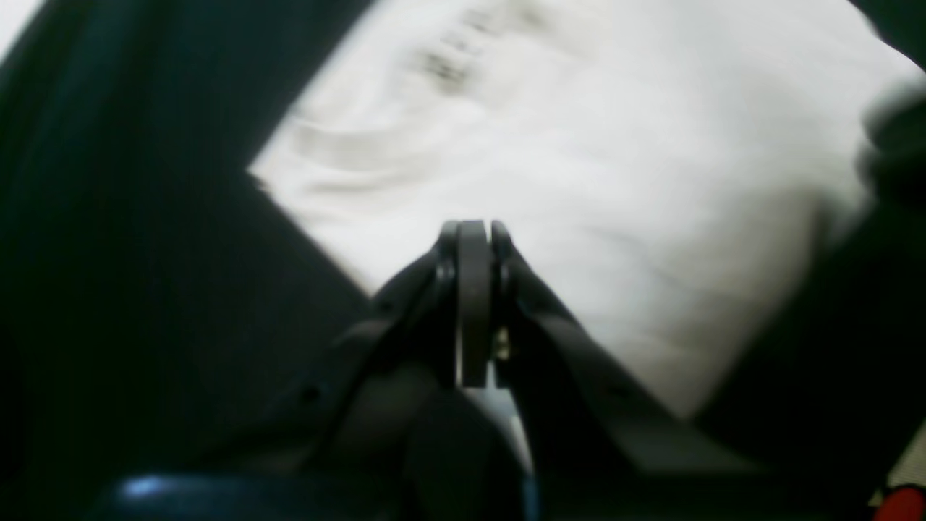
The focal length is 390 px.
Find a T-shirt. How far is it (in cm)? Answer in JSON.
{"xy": [578, 145], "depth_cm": 17.2}
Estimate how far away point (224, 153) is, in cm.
22.9
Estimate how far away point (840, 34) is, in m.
0.149
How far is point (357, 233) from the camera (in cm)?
19.6
